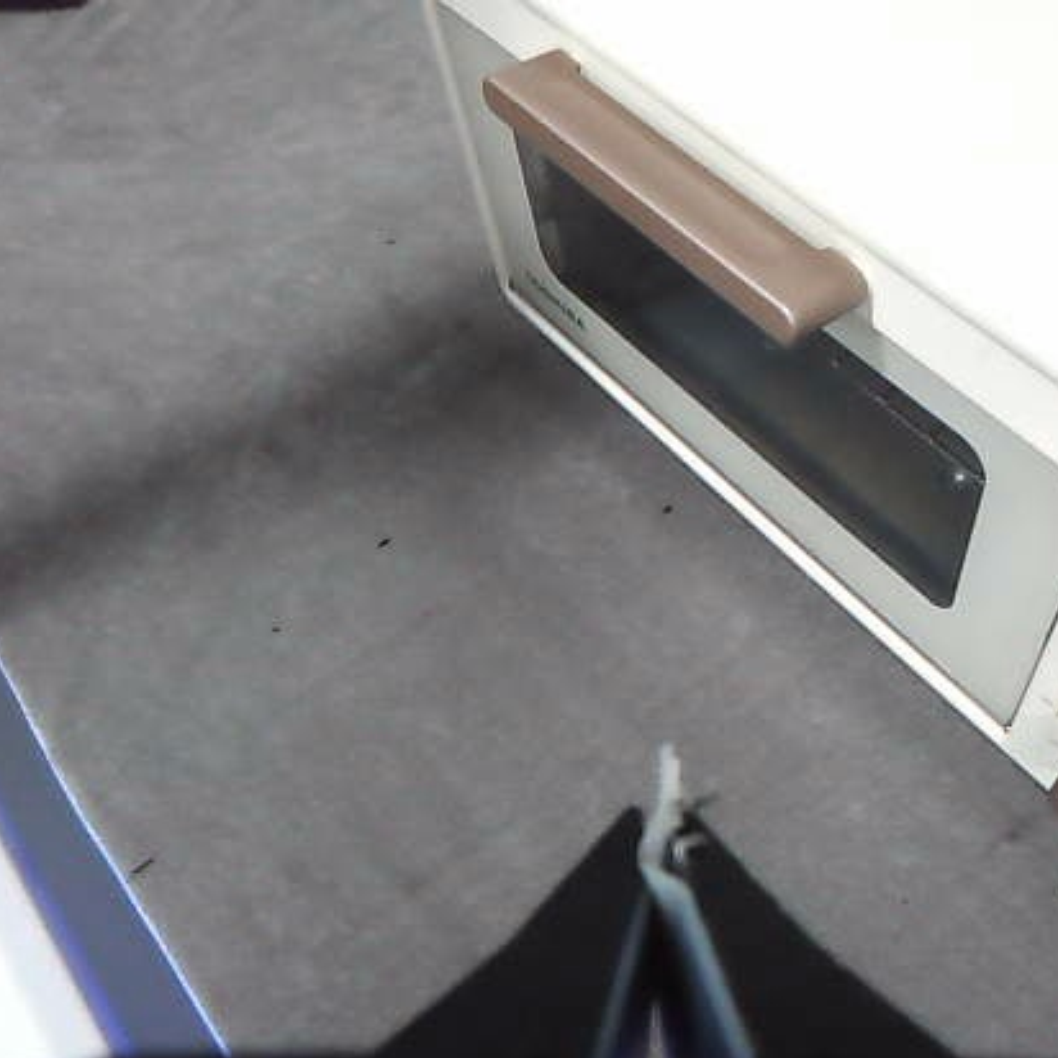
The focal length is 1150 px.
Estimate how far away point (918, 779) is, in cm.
42.9
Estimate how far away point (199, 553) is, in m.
0.497
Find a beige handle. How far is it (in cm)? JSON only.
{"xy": [787, 283], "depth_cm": 28.5}
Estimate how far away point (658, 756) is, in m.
0.439
